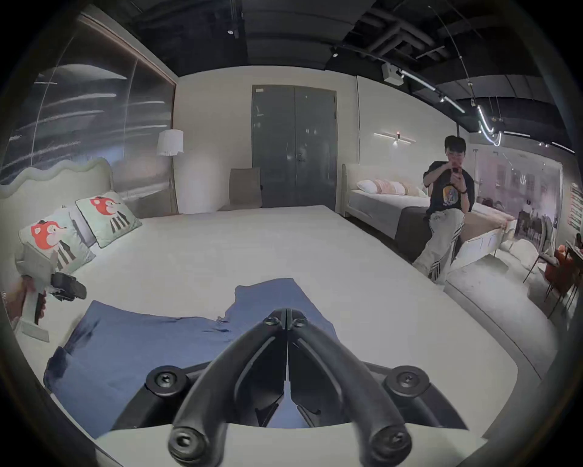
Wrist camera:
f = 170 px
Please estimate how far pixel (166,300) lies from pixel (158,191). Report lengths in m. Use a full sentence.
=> Pixel (166,300) and pixel (158,191) are 2.34 m apart.
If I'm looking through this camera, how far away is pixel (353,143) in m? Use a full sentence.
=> From the viewpoint of this photo, pixel (353,143) is 2.67 m away.
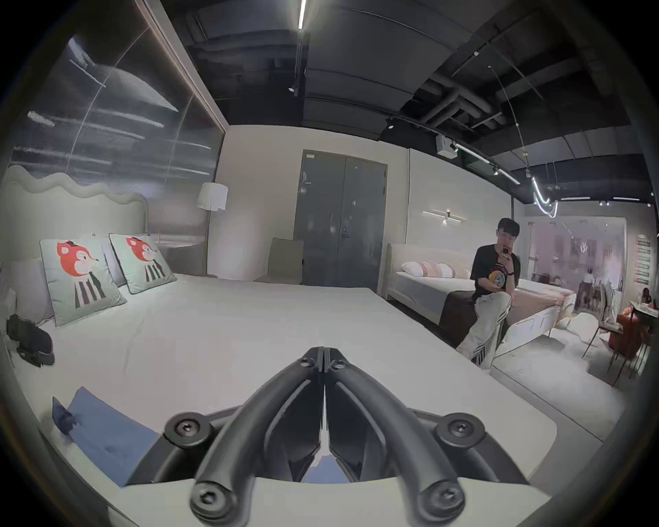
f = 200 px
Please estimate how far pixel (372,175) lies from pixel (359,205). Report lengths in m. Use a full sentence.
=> Pixel (372,175) and pixel (359,205) are 0.58 m apart.
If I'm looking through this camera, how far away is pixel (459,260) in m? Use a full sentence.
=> From the viewpoint of this photo, pixel (459,260) is 3.22 m away.
